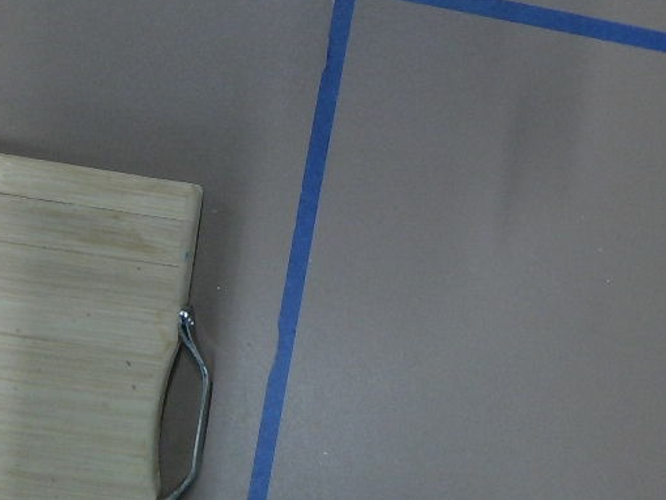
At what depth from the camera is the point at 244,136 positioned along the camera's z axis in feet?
1.031

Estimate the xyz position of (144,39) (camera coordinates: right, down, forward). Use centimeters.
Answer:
(-9.5, -10.7, 30.9)

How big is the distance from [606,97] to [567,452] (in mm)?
195

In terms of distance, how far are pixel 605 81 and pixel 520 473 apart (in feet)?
0.716

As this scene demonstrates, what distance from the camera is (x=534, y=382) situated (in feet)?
1.077

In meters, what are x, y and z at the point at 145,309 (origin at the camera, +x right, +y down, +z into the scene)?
(-0.092, 0.029, 0.305)

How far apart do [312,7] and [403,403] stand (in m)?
0.215

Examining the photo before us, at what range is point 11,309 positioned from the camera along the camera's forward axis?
0.303 meters

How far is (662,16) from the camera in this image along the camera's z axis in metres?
0.311

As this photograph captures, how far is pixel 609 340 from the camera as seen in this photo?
12.86 inches

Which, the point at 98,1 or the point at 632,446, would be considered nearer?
the point at 98,1

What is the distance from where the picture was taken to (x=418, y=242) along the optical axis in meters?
0.321

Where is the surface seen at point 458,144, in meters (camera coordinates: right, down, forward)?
(0.067, -0.056, 0.316)

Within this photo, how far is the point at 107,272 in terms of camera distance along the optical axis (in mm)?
303

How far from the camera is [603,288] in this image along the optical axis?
1.063 ft

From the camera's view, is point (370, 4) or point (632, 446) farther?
point (632, 446)

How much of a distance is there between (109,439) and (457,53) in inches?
10.42

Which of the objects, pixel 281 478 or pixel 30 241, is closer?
pixel 30 241

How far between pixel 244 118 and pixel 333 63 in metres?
0.054

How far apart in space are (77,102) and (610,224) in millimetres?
286

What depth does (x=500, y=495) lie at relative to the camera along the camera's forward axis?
1.094 feet
